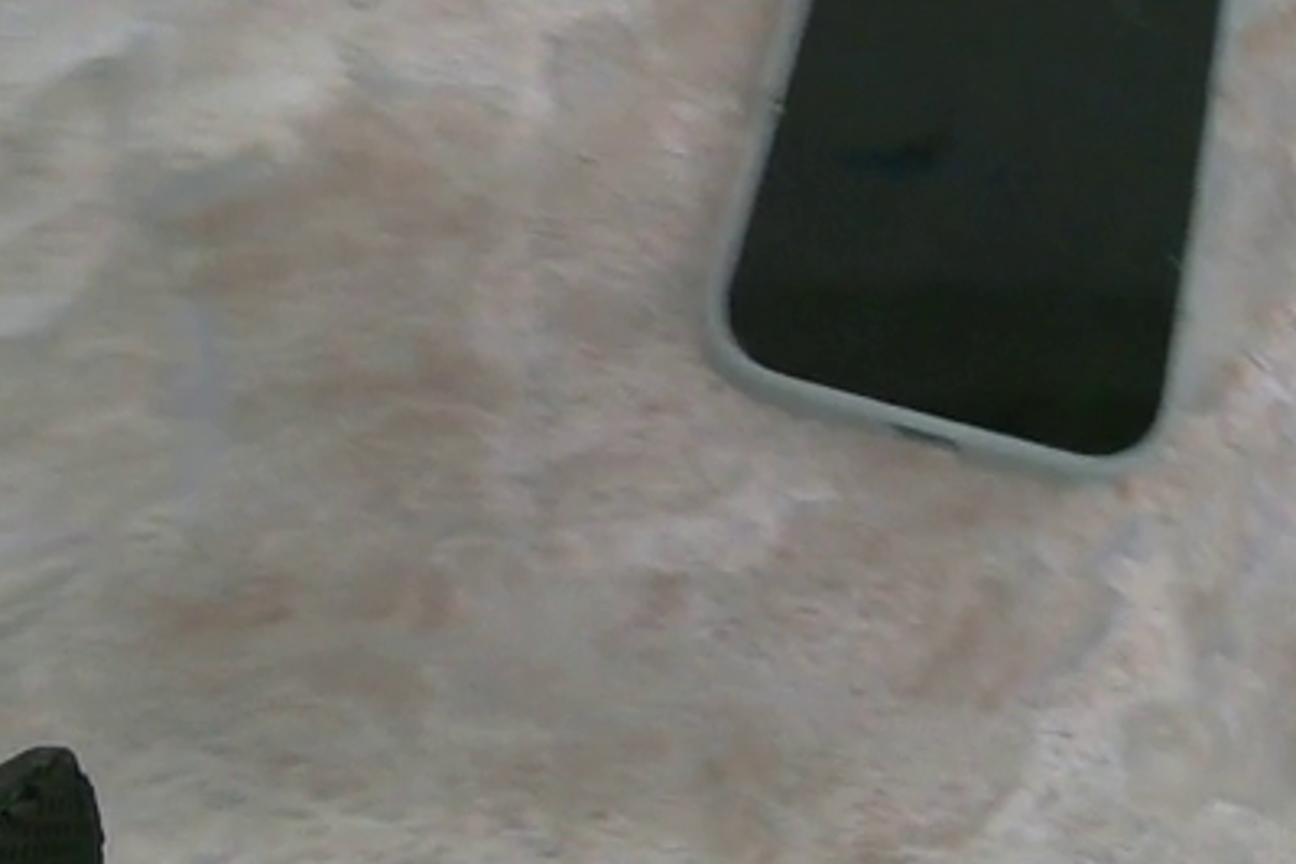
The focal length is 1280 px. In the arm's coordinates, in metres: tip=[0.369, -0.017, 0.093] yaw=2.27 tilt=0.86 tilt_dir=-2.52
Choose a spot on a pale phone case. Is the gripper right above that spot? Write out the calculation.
Pale phone case: pixel (940, 433)
Spot straight below the gripper: (648, 844)
Error right in the picture ≈ 0.043 m
Error up in the picture ≈ 0.057 m
Picture right, in the arm's axes = (cos(yaw), sin(yaw)) = (cos(2.27), sin(2.27)) = (-0.644, 0.765)
Picture up, in the arm's axes = (-sin(yaw), cos(yaw)) = (-0.765, -0.644)
Move = error right × picture right + error up × picture up = 0.043 × (-0.644, 0.765) + 0.057 × (-0.765, -0.644) = (-0.071, -0.004) m
New position = tip + move = (0.369, -0.017) + (-0.071, -0.004) = (0.298, -0.021) m
Length of the move = √((-0.071)² + (-0.004)²) = 0.071 m
Lined up (within 0.02 m)? 0.071 ≥ 0.02, so no
